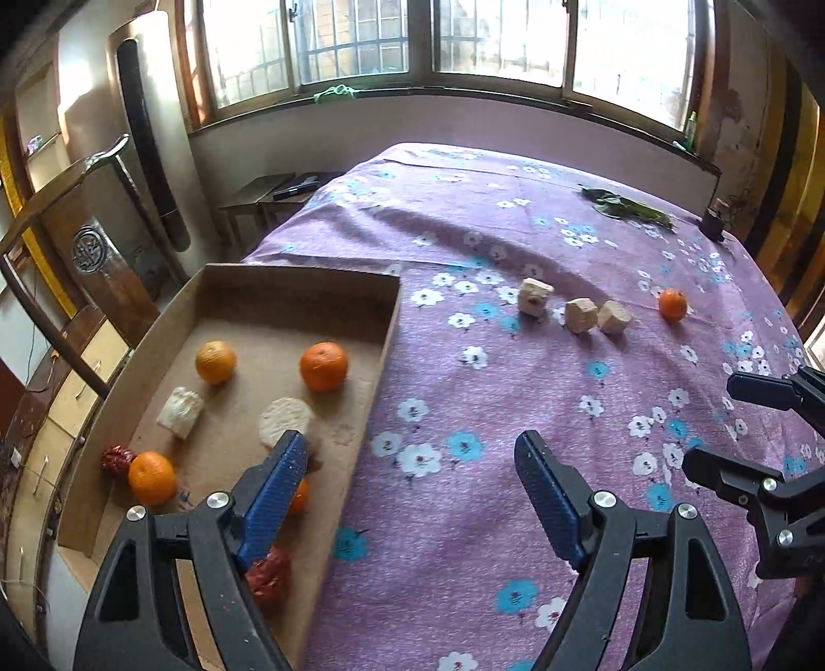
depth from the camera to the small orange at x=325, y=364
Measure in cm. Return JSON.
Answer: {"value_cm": 20}
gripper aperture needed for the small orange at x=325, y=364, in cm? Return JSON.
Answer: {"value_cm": 3}
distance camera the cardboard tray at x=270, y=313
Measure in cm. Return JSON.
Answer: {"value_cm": 26}
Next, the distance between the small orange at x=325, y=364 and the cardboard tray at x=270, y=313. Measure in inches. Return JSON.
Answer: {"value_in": 4}
